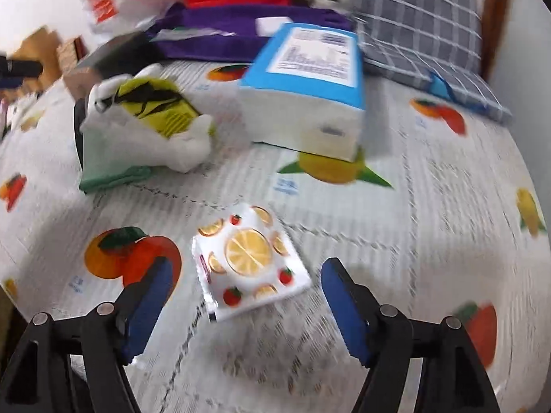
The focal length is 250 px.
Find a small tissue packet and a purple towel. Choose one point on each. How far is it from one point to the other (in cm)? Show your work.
Small tissue packet: at (250, 265), depth ≈ 14.3 cm
Purple towel: at (241, 47), depth ≈ 27.2 cm
Offset in the image plane ≈ 23.3 cm
Depth offset = 27.2 - 14.3 = 12.9 cm
Straight-line distance = √(offset in the image plane² + depth offset²) = √(23.3² + 12.9²) = 26.6 cm
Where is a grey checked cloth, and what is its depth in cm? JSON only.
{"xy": [417, 18], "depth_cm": 24.9}
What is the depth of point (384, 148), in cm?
18.7
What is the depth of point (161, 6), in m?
0.400
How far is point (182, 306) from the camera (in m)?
0.132
